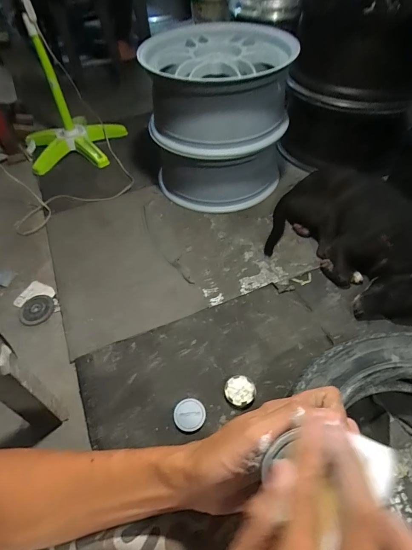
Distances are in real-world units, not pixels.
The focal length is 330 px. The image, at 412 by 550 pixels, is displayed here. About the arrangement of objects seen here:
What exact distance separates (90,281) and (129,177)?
511 mm

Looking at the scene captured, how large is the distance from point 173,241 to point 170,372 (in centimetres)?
43.9

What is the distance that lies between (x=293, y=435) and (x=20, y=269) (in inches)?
43.06

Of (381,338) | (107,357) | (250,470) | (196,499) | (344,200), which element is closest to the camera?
(250,470)

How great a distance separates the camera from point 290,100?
114.4 cm

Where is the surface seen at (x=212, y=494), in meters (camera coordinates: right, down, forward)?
(0.005, 0.160, 0.241)

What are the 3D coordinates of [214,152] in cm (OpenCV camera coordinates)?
(2.7, -37.8, 102.4)

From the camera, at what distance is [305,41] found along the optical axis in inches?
44.63

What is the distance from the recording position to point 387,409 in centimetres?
71.2

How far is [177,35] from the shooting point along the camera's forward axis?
3.410ft

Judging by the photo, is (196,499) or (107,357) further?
(107,357)

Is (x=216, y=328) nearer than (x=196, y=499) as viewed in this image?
No

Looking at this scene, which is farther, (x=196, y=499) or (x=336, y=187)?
(x=336, y=187)

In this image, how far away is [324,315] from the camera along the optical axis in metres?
0.862

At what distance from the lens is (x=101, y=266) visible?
1041 millimetres

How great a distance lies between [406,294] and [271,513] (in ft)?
2.497

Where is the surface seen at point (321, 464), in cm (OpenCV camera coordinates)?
(6.8, 11.2, 19.6)

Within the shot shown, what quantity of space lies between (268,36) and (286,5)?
0.343 meters

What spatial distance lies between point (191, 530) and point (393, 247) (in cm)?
82.4

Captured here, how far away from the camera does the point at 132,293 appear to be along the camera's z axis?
95.7 centimetres

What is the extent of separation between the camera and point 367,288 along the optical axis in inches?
34.75

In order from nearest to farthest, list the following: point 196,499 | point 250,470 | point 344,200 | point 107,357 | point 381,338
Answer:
point 250,470 < point 196,499 < point 381,338 < point 107,357 < point 344,200

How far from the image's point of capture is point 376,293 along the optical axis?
2.740 feet
